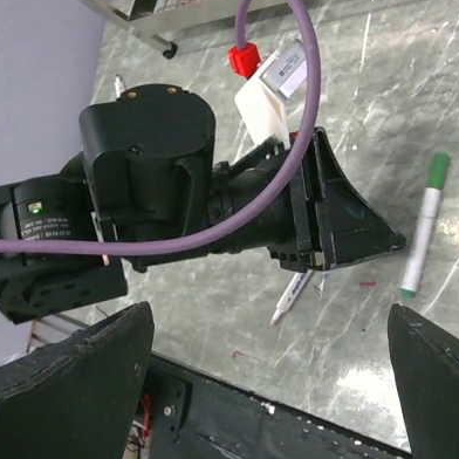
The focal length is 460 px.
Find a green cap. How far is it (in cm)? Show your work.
Position in the image: (437, 175)
Endpoints: (434, 188), (442, 153)
Span in the image = √((442 - 434)² + (188 - 153)²) = 36 px
Physical span ≈ 2.9 cm
Distance from the camera = focal length · physical span / span in the image = 460 · 2.9 / 36 = 37.1 cm
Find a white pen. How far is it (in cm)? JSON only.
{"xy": [292, 287], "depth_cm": 45.1}
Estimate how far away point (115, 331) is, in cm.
12.0
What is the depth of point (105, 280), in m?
0.28
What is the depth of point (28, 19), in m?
0.69
